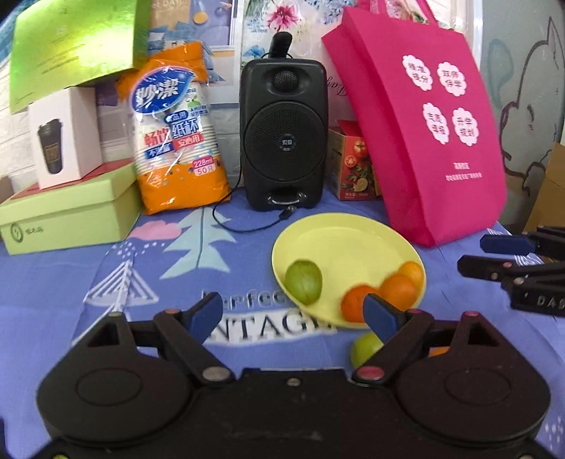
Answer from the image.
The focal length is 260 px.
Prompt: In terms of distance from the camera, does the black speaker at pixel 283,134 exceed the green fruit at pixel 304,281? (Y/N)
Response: Y

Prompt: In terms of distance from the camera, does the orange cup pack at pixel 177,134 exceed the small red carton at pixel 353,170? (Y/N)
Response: N

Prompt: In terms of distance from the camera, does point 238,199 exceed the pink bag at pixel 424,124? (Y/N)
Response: Y

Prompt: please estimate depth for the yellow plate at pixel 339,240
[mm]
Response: 352

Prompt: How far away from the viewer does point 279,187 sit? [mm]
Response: 389

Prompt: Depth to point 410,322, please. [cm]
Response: 9.1

